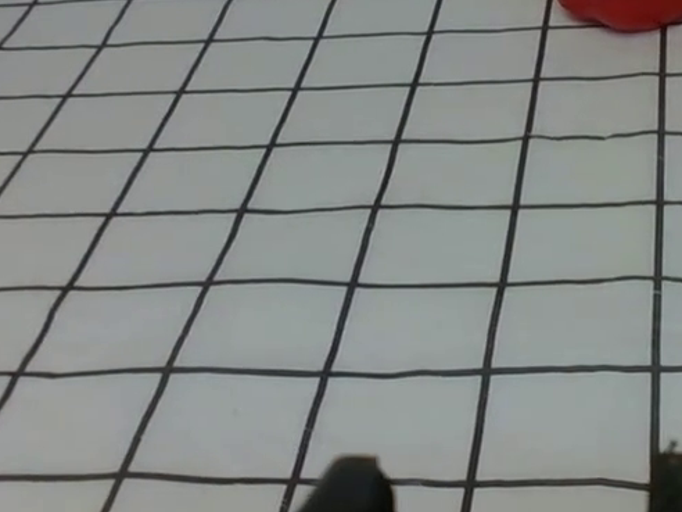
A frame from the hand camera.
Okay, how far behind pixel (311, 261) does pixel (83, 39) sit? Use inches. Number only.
5.4
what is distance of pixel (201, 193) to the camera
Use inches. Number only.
16.8
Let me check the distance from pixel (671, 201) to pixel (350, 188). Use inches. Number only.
4.2
